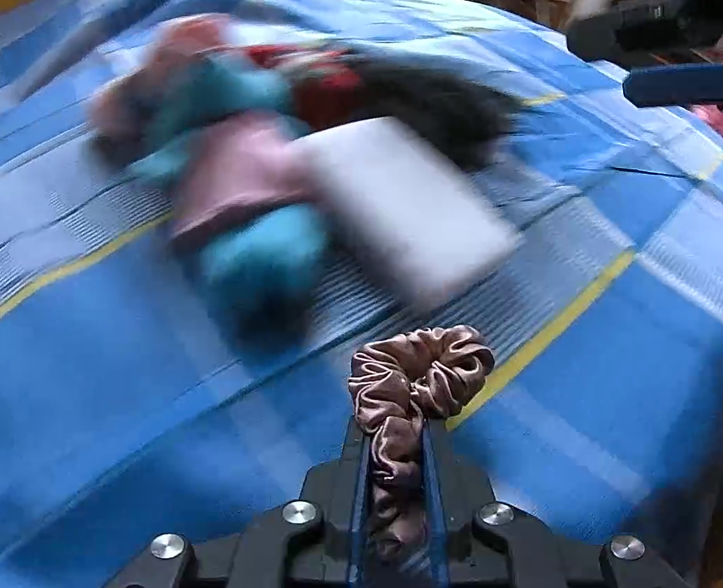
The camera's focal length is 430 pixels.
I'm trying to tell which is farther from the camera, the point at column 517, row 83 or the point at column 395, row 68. The point at column 517, row 83
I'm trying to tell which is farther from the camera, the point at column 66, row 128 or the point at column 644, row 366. The point at column 66, row 128
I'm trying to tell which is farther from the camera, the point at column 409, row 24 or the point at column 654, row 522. The point at column 409, row 24
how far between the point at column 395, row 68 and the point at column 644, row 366 20.0 centimeters
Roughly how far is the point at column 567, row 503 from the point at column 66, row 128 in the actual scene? 37.2 centimeters
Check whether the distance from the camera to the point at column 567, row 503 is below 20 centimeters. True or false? True
